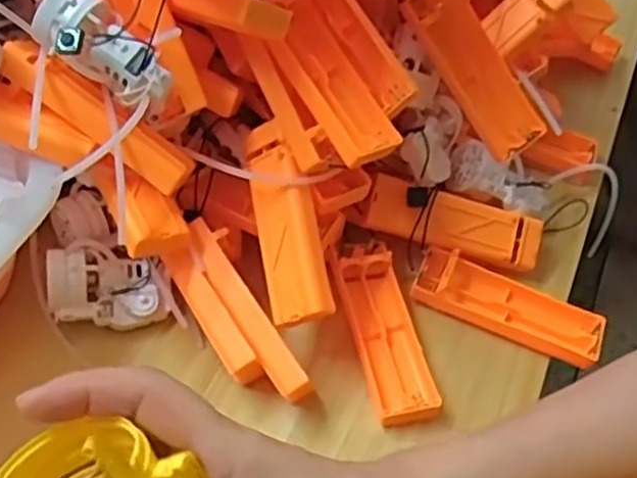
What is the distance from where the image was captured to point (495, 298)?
445 mm

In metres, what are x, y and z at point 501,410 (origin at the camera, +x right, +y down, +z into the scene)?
(0.102, 0.095, 0.418)

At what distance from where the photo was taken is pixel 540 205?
47.9cm

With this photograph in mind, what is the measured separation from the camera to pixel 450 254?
443 millimetres

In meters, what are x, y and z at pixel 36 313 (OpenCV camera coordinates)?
(-0.156, 0.041, 0.401)

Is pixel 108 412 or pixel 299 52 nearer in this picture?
pixel 108 412

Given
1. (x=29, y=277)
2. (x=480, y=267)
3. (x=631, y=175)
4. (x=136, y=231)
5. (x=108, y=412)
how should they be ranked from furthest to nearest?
1. (x=631, y=175)
2. (x=480, y=267)
3. (x=29, y=277)
4. (x=136, y=231)
5. (x=108, y=412)

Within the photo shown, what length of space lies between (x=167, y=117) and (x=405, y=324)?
17.5 centimetres

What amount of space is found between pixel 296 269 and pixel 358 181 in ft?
0.216

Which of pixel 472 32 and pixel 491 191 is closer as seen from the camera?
pixel 472 32

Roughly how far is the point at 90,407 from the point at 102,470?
1.33 inches

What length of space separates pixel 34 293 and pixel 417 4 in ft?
0.884

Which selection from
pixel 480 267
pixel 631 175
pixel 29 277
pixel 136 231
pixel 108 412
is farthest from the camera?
pixel 631 175

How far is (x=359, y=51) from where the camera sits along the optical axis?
1.304 feet

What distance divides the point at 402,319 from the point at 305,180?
0.103m

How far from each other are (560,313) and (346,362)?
0.132 meters

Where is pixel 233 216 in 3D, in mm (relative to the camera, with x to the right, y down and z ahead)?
(-48, -13, 418)

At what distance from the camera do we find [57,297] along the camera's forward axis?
0.393m

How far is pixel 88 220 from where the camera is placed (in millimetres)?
421

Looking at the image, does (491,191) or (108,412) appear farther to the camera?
(491,191)

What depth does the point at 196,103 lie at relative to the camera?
371mm

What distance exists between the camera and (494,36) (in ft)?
1.606

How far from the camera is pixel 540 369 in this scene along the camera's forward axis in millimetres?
432
